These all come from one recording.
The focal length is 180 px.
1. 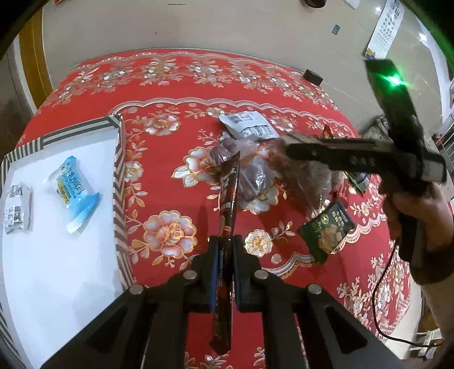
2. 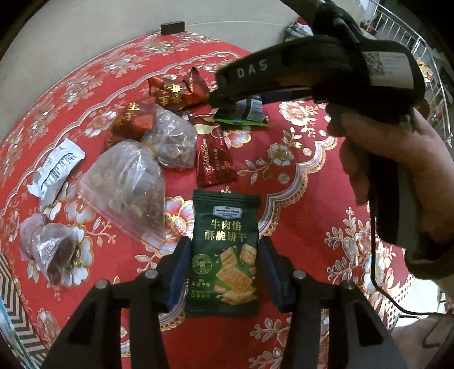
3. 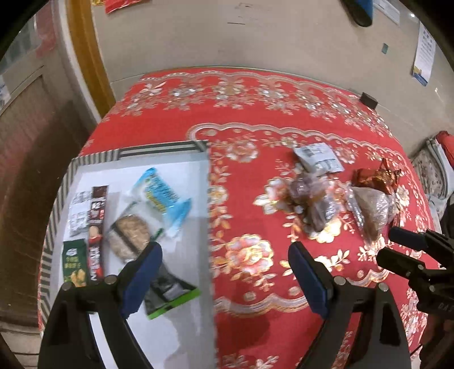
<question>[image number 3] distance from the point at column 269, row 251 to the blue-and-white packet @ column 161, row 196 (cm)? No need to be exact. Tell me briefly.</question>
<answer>My estimate is 13 cm.</answer>
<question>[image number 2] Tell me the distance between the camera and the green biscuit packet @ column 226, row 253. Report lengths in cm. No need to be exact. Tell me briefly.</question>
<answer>It's roughly 11 cm from the lens.</answer>
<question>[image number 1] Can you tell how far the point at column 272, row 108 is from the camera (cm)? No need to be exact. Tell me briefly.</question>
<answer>I'd say 30 cm.</answer>
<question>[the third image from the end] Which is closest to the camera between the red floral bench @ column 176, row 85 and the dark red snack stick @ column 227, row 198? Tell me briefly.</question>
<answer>The dark red snack stick is nearer.</answer>
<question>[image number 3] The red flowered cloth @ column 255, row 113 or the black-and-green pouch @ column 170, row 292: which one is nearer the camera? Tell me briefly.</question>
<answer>The black-and-green pouch is nearer.</answer>
